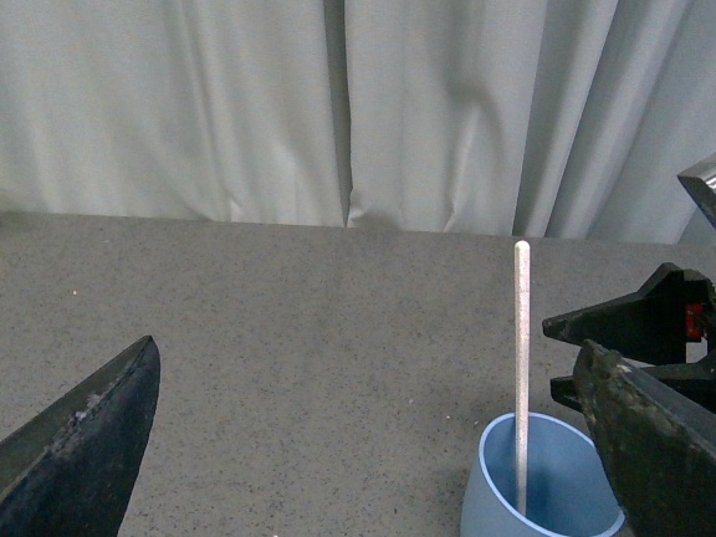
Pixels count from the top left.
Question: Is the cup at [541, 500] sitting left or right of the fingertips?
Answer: right

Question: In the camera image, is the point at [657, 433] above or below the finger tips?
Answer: below

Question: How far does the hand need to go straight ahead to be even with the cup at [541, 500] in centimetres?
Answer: 12.8cm

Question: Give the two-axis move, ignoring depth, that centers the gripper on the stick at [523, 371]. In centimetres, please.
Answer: right 10.8cm, down 12.7cm

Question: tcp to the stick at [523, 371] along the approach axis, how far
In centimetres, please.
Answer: 13.5cm

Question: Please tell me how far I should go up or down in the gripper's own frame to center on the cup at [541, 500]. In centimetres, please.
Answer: down 23.5cm

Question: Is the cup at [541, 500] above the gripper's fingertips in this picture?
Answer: no

